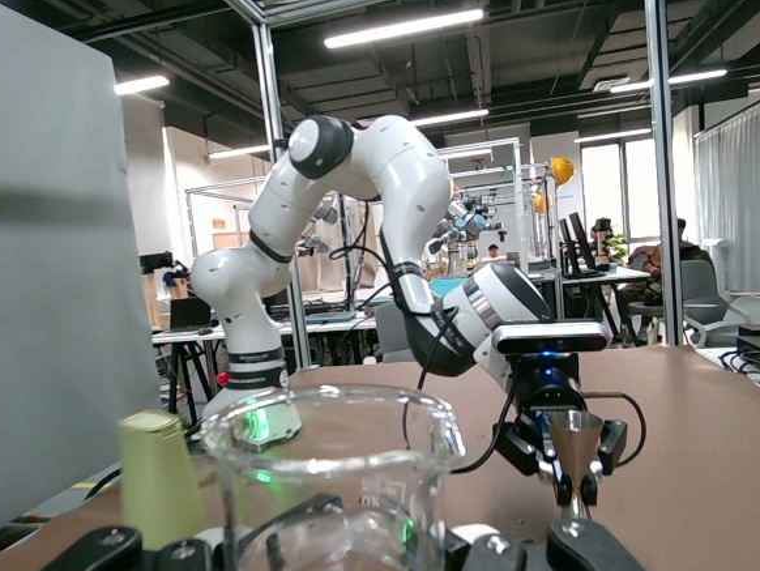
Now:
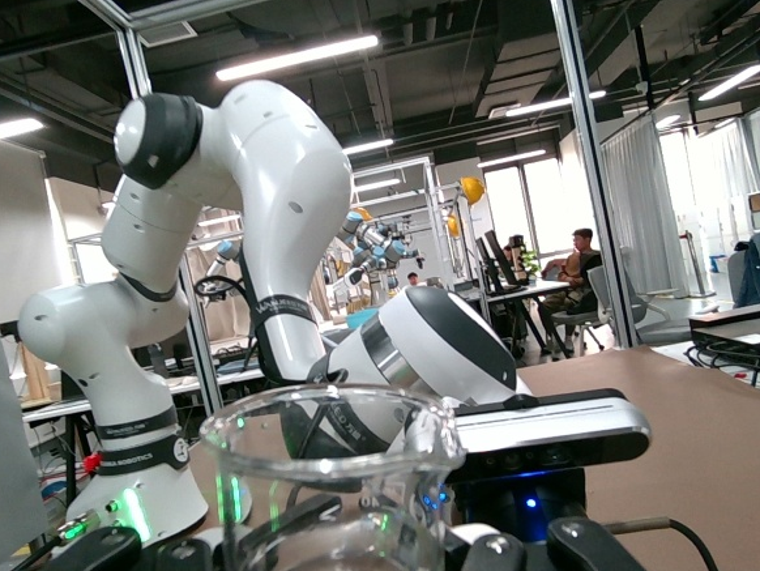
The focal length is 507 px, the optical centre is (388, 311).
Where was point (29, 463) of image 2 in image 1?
[155, 375]
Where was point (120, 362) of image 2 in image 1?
[255, 307]
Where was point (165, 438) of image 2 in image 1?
[275, 368]
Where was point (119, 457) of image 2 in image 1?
[242, 377]
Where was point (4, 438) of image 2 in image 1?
[139, 354]
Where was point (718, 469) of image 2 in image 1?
[697, 450]
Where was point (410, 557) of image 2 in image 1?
moved
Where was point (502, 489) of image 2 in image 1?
moved
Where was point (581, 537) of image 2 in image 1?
on the gripper
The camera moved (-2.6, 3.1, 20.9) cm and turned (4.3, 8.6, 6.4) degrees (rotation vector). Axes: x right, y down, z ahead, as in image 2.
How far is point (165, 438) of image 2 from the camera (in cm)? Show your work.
Same point in image 1: (275, 368)
Lens distortion: small
With the camera's turn undone = (275, 368) rotated by (-4.3, -8.6, -6.4) degrees = (200, 428)
Shift in x = 200 - 165 = 35 px
Pixels from centre = 200 - 388 = -188 px
Depth = (focal length * move right - pixels from centre * move ahead) / shift = (507 * (-2.6) - (-188) * 20.9) / 35 = (-1318.2 - (-3929.2)) / 35 = 2611 / 35 = 74.6 cm
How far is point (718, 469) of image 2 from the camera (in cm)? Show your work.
Same point in image 1: (697, 450)
Lens distortion: small
With the camera's turn undone = (697, 450) rotated by (-4.3, -8.6, -6.4) degrees = (620, 450)
Shift in x = 620 - 718 = -98 px
Pixels from centre = 620 - 388 = 232 px
Depth = (focal length * move right - pixels from centre * move ahead) / shift = (507 * (-2.6) - 232 * 20.9) / (-98) = (-1318.2 - 4848.8) / (-98) = -6167 / (-98) = 62.9 cm
